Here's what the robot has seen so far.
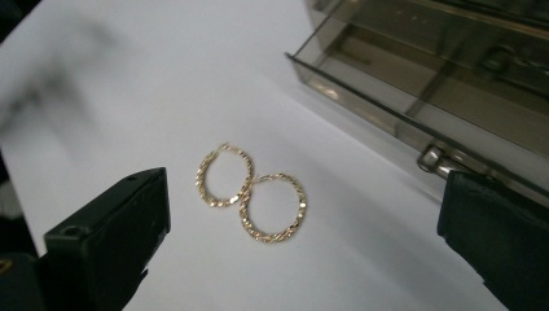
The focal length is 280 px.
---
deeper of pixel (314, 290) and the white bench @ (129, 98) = white bench @ (129, 98)
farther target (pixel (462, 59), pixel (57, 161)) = pixel (57, 161)
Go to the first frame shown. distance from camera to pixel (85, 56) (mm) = 335
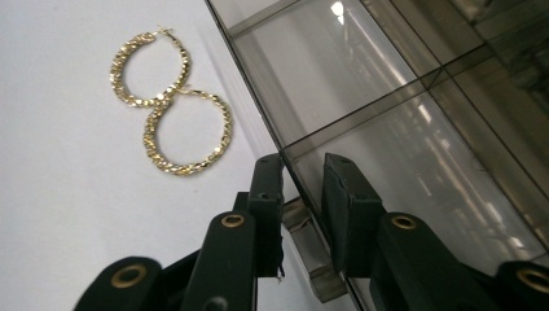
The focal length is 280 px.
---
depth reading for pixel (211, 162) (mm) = 128
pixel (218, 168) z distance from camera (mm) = 127
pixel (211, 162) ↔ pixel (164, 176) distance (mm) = 24
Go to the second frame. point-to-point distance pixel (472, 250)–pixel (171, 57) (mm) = 160
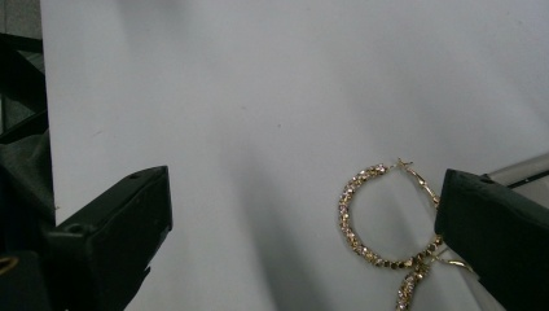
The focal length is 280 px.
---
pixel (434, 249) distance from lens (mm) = 113
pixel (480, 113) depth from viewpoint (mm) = 126
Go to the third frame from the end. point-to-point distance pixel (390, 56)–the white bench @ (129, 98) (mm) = 232
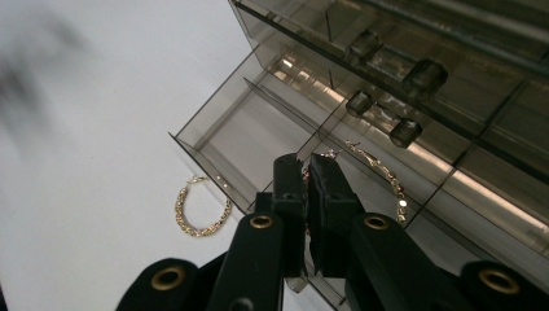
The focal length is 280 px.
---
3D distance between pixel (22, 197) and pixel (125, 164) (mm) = 116
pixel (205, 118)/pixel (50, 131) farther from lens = pixel (50, 131)
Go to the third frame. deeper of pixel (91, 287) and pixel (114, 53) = pixel (114, 53)
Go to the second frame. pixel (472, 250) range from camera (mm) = 101
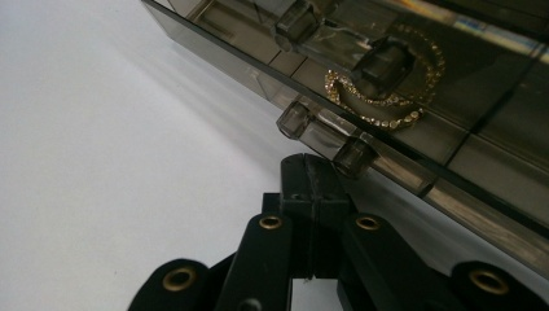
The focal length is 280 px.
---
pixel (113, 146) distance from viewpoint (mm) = 145
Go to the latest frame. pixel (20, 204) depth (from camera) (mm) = 148
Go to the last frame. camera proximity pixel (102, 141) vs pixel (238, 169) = pixel (238, 169)
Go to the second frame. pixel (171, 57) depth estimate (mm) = 149
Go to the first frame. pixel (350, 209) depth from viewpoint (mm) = 156
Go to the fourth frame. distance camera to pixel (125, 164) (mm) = 237
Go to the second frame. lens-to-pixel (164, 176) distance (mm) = 131
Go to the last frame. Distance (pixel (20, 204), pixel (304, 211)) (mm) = 162
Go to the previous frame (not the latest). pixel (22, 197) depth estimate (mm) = 261
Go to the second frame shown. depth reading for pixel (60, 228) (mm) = 132
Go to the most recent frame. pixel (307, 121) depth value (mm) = 86
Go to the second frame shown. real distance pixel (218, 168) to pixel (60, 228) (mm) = 82
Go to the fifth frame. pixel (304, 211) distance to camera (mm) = 72
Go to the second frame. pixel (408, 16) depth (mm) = 130
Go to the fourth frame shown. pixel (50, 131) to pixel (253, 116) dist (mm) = 223
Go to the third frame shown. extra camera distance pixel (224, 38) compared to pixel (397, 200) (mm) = 47
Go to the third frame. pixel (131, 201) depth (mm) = 65
